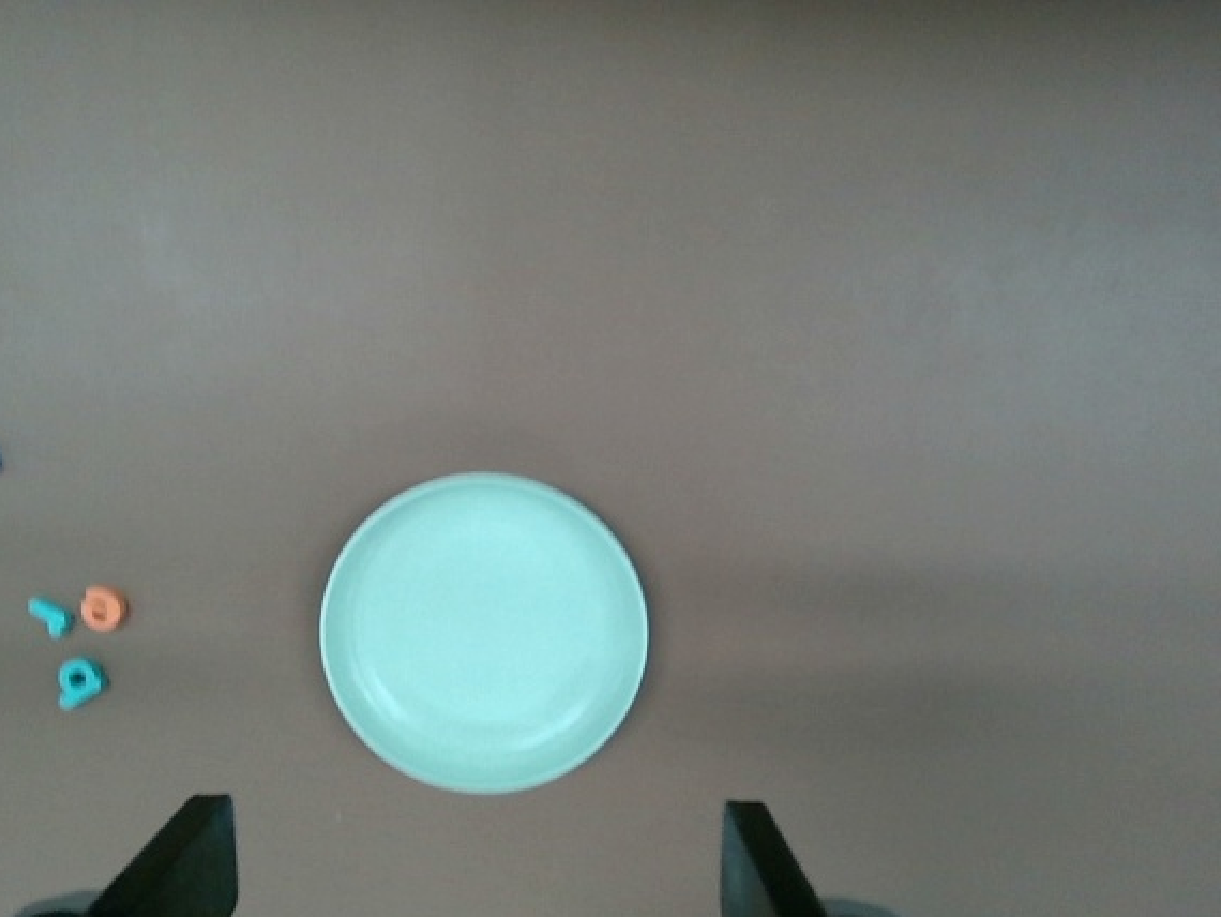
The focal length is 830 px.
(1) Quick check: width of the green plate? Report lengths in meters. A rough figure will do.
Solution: The real width of the green plate is roughly 0.20 m.
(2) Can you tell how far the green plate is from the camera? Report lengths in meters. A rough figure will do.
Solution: The camera is separated from the green plate by 0.52 m.
